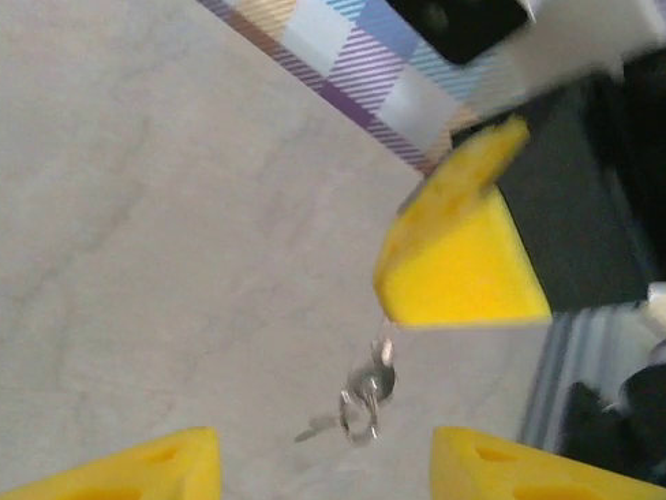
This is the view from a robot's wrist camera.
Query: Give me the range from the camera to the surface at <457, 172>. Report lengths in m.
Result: 0.16m.
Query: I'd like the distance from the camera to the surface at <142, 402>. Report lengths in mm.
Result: 347mm.
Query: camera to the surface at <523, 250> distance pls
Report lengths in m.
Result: 0.13m.
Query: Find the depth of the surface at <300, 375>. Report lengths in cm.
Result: 42cm.
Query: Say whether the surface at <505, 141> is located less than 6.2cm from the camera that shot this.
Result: No.
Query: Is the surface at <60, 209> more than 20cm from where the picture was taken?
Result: Yes.
